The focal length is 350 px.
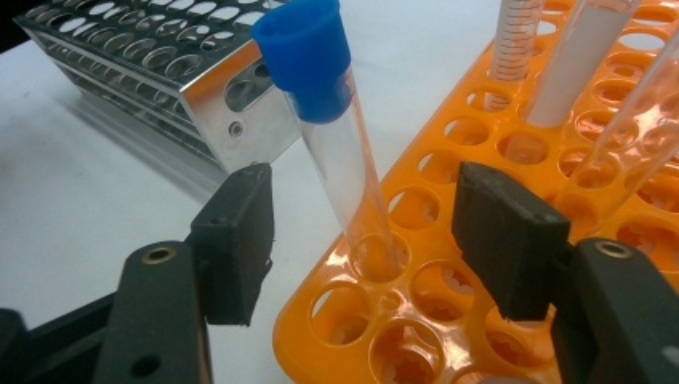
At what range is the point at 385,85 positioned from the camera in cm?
25.6

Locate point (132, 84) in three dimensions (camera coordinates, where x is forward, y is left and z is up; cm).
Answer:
(21.1, 12.7, 6.6)

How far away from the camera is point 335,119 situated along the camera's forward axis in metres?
0.072

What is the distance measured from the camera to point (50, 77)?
36.5 cm

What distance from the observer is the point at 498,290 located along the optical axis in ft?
0.257

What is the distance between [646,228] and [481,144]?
5.8 centimetres

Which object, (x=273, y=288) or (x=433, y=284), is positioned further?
(x=273, y=288)

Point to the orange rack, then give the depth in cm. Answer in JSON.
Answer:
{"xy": [447, 319], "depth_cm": 10.2}

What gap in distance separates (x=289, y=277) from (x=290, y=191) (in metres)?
0.056

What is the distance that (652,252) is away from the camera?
0.104 metres

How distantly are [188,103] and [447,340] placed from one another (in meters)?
0.148

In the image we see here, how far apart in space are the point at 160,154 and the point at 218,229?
212mm

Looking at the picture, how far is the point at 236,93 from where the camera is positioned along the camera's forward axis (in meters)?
0.189

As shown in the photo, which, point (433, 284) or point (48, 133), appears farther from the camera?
point (48, 133)

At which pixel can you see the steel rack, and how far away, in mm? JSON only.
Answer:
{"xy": [160, 72], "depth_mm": 173}

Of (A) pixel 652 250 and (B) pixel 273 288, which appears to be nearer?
(A) pixel 652 250

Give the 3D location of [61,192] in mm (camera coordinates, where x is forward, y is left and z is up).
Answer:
(244, 196, -1)

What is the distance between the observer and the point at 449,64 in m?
0.258

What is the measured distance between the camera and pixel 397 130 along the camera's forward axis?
22.4 cm

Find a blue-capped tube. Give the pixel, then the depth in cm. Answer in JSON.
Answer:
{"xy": [340, 151], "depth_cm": 7.9}
